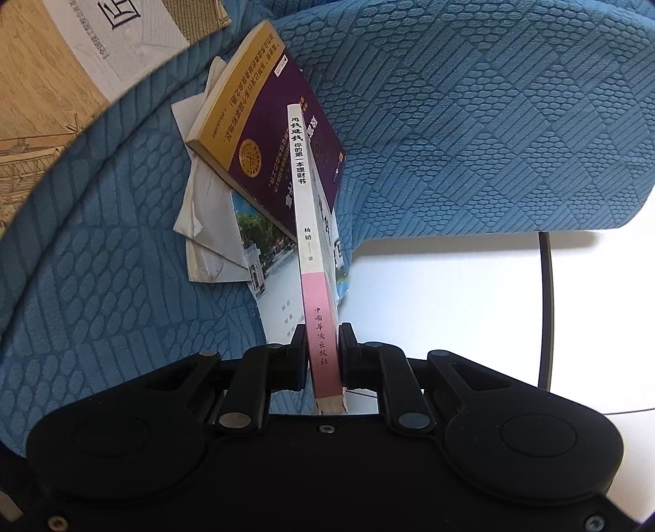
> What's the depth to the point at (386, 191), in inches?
The point at (386, 191) sits about 16.3 in away.
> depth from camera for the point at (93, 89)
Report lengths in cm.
It's 10.2 cm away.
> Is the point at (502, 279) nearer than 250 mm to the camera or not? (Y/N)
N.
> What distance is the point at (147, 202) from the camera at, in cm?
Roughly 15.3 cm from the viewpoint.
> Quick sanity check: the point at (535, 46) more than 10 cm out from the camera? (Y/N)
Y.
